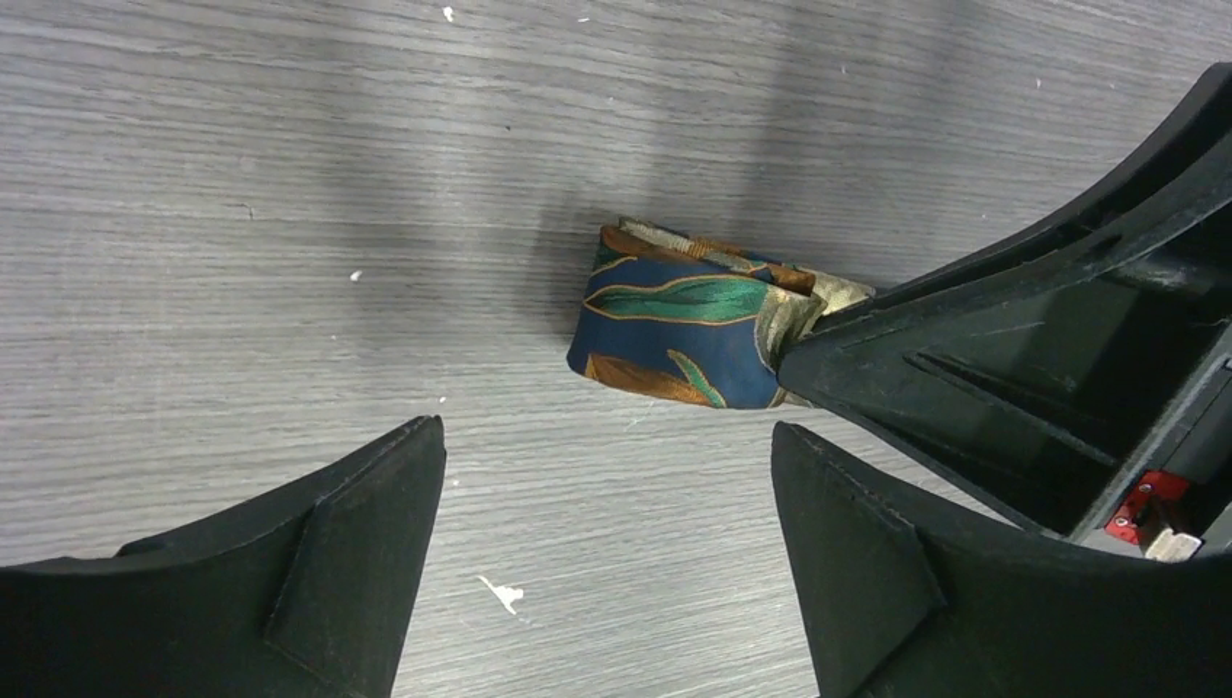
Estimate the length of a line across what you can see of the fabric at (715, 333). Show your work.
Physical span ≈ 4.3 cm
Opposite edges: (697, 403), (739, 248)
Span in the image = √((739 - 697)² + (403 - 248)²) = 161 px
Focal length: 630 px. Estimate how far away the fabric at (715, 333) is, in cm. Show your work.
Depth = focal length · physical span / span in the image = 630 · 4.3 / 161 = 16.8 cm
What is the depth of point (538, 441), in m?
0.213
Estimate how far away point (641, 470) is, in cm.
23.3
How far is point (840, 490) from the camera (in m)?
0.102
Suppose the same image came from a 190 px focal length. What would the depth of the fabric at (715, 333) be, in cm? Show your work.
Depth = focal length · physical span / span in the image = 190 · 4.3 / 161 = 5.1 cm
